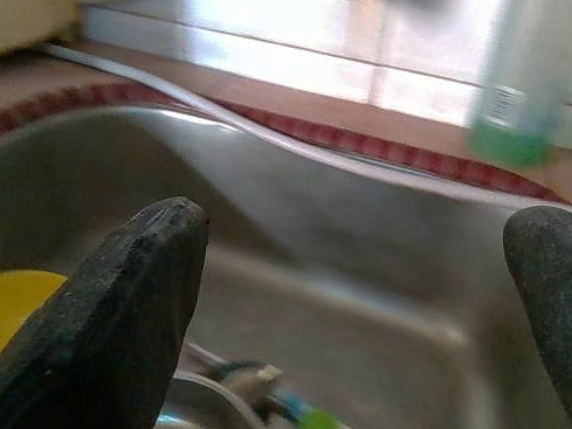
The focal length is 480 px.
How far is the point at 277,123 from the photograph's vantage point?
377 millimetres

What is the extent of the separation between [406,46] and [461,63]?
0.048 meters

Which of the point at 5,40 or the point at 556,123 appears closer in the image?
the point at 556,123

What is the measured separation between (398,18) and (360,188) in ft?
0.489

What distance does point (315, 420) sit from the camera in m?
0.331

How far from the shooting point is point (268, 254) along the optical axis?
0.433 meters

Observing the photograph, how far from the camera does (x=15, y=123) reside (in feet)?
1.147

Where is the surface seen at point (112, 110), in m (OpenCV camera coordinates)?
(-0.147, -0.089, 0.396)

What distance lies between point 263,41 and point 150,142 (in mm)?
139

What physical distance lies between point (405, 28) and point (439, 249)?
0.185 m

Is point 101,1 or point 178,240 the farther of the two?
point 101,1

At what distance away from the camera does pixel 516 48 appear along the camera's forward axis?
0.995ft

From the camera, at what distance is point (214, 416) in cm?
30.8

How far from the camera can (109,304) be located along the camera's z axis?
0.065 metres

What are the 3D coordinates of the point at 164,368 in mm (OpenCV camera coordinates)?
(-20, 26, 80)

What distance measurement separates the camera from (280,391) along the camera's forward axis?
0.345 metres

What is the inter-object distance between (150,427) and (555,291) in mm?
71

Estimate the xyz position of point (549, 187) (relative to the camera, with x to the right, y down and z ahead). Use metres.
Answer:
(0.190, -0.020, 0.325)

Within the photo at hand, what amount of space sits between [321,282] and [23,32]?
33.5 centimetres

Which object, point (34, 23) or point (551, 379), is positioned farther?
point (34, 23)

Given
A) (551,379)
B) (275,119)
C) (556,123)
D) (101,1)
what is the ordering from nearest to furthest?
(551,379), (556,123), (275,119), (101,1)

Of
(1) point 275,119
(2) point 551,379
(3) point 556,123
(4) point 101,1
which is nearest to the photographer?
(2) point 551,379

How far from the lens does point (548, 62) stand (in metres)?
0.296
